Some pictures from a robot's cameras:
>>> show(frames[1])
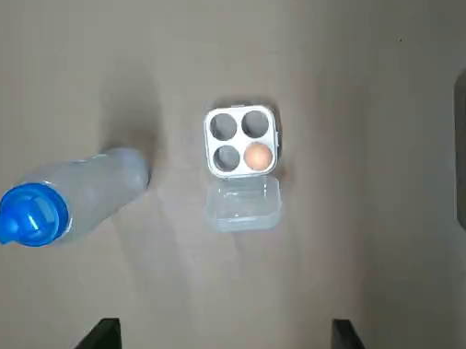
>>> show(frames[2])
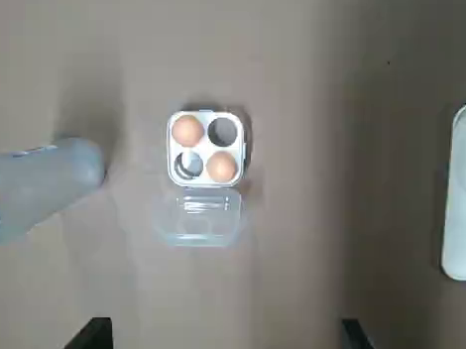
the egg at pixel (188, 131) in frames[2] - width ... 3.8 centimetres
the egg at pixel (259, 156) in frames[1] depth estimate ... 50.9 centimetres
